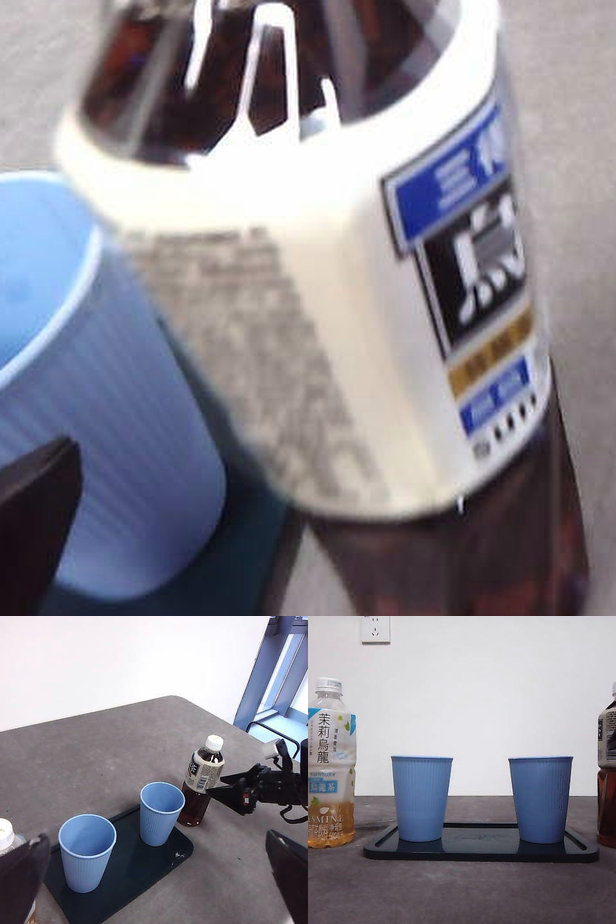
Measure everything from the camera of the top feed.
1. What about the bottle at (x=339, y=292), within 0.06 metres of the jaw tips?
Yes.
